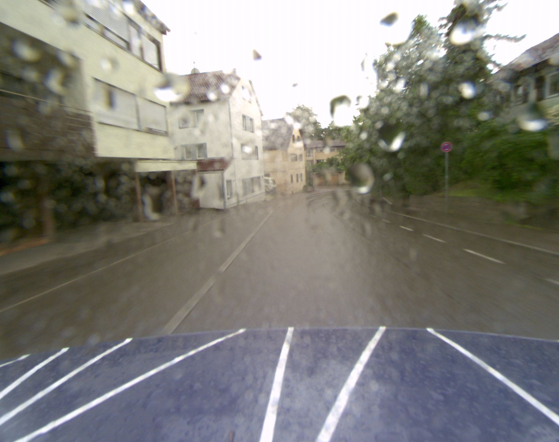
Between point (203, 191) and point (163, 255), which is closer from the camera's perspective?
point (163, 255)

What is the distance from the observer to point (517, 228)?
8.12 m

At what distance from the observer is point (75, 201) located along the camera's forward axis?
1166cm

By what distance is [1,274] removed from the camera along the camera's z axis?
6.29 m

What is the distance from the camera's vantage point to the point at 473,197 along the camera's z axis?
1014cm

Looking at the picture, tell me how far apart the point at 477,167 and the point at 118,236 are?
43.3 ft

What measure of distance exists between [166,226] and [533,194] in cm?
1381

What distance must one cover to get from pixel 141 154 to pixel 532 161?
14.1 meters

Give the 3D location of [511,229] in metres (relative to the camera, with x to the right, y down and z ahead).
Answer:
(7.39, 0.26, 8.32)

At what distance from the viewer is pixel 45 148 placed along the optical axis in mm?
6211

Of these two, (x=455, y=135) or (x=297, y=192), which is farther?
(x=297, y=192)

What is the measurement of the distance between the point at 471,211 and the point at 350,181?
177 feet

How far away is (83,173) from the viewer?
1190 cm

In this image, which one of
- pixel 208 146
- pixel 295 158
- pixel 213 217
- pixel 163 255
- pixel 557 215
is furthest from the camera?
pixel 295 158

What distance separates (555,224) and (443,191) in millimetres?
5906

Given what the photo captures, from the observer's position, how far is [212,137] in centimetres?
2046

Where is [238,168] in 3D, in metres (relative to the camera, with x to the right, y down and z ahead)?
(-3.19, -4.19, 21.18)

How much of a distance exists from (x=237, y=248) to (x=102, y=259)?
332 centimetres

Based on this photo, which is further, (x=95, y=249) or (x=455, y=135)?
(x=455, y=135)

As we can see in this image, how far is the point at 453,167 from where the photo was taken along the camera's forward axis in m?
12.6

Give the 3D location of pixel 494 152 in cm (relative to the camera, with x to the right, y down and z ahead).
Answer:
(716, -227, 845)

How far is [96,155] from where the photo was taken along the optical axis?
7.84 m

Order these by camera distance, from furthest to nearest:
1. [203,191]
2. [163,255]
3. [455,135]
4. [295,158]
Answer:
[295,158] → [203,191] → [455,135] → [163,255]
